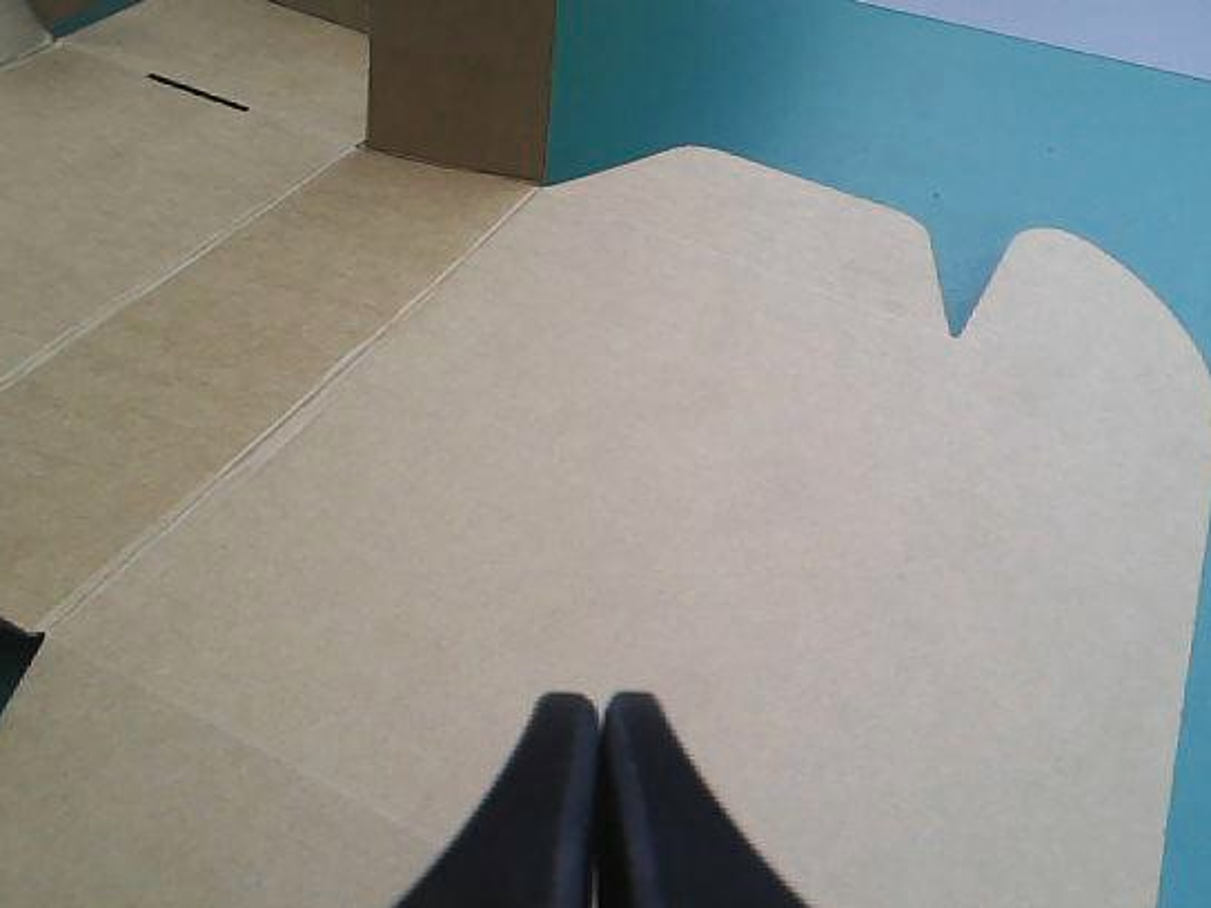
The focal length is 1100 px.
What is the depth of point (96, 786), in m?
0.271
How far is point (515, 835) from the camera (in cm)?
8.8
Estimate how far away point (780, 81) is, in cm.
58.8
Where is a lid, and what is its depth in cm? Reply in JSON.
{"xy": [655, 492], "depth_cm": 36.2}
